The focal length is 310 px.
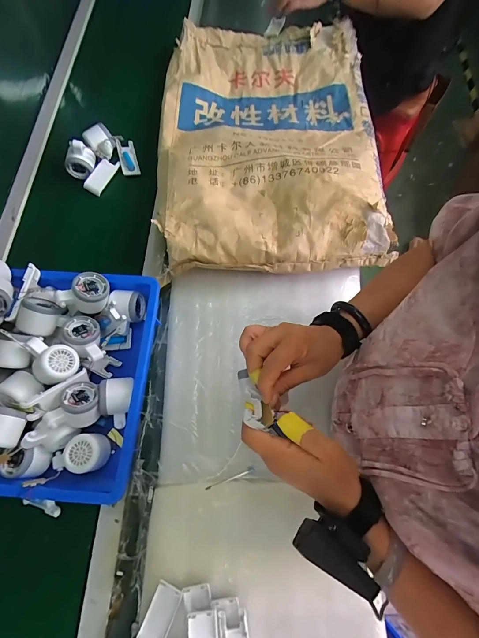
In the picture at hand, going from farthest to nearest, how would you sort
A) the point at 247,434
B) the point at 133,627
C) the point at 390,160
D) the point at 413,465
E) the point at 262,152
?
the point at 390,160 > the point at 262,152 > the point at 133,627 > the point at 247,434 > the point at 413,465

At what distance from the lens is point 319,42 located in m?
0.806

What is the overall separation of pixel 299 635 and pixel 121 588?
270mm

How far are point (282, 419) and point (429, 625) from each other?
0.683ft

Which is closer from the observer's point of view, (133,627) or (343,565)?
(343,565)

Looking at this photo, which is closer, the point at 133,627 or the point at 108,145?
the point at 133,627

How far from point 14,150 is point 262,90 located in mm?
868

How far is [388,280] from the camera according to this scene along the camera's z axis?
1.309 ft

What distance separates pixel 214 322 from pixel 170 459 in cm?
25.1

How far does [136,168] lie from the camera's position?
723 mm

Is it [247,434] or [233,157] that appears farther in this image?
[233,157]

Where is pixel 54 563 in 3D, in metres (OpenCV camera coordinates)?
(-0.370, 0.488, 0.615)

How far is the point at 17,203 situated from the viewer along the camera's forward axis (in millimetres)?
697

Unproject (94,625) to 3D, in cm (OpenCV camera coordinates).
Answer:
(-21.4, 45.3, 45.5)

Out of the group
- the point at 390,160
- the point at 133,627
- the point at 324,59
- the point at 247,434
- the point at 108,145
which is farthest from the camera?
the point at 390,160

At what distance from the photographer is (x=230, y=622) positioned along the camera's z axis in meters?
0.437

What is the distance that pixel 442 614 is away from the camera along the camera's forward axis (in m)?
0.262

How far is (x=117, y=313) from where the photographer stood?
54.2 centimetres

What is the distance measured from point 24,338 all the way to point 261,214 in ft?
1.520

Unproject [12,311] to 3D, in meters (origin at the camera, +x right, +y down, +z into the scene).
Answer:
(-0.380, -0.012, 0.516)

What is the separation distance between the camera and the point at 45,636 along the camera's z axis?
1.797 ft

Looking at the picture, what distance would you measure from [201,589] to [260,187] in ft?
2.224

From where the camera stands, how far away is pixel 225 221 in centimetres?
57.1
